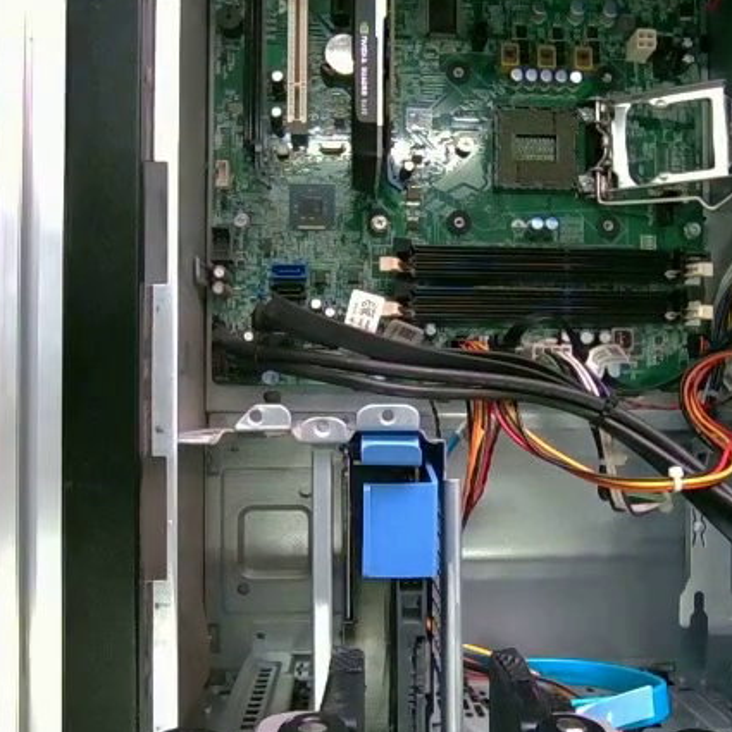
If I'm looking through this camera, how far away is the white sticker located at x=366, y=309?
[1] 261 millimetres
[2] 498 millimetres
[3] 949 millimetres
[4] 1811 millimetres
1
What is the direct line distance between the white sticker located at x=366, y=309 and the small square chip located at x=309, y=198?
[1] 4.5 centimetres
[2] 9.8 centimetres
2
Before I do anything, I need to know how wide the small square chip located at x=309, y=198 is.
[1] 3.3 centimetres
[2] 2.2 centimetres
2
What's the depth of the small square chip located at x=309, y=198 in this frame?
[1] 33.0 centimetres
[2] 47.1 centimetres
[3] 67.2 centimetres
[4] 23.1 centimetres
1
